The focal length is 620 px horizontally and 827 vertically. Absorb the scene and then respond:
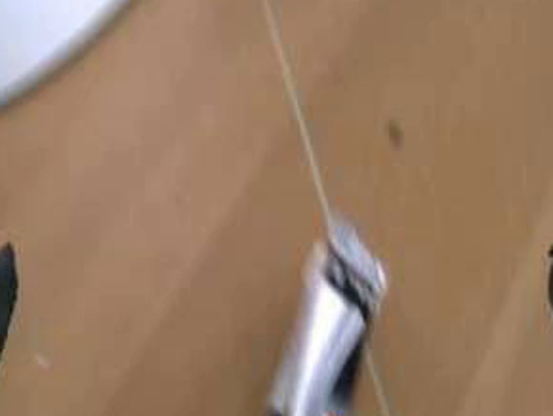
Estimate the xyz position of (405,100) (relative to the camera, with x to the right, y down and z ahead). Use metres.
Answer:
(0.065, -0.041, 0.331)

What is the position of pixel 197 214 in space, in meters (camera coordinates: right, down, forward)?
(-0.043, 0.003, 0.327)

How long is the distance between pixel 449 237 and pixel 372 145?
0.195 feet

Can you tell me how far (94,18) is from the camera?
46.5 centimetres

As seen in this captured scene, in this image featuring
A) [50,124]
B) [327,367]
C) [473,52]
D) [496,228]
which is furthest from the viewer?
[50,124]

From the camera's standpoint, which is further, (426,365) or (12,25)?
(12,25)

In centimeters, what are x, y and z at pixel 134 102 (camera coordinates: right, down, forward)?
(-9.3, -5.1, 39.7)

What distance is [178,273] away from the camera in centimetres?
30.8

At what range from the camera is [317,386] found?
22.0cm

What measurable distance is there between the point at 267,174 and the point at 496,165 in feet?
0.36

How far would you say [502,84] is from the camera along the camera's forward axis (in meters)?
0.32

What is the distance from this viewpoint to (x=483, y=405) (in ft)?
0.77

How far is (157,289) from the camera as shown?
1.005ft

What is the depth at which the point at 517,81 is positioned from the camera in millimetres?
318

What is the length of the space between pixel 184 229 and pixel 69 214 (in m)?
0.08

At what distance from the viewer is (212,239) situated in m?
0.32

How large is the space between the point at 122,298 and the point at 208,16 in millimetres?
178

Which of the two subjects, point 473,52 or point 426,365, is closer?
point 426,365

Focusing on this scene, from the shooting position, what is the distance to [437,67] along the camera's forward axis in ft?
1.11

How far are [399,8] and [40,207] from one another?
0.758ft

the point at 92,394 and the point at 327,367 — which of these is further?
the point at 92,394

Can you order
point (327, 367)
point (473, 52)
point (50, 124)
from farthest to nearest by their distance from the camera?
point (50, 124), point (473, 52), point (327, 367)

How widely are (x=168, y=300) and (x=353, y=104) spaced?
4.99 inches
